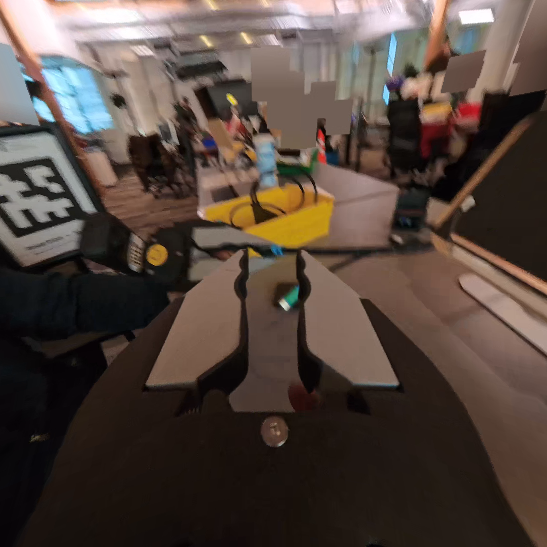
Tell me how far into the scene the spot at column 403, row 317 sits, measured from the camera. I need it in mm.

~381 mm.

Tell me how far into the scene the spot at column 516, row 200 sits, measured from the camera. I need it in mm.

~318 mm.

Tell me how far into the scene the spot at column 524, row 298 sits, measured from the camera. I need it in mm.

~273 mm.

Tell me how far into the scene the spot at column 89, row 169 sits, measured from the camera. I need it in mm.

~4200 mm.

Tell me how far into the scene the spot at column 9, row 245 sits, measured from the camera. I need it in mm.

~539 mm.

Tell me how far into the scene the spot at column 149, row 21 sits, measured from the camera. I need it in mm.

~4708 mm.

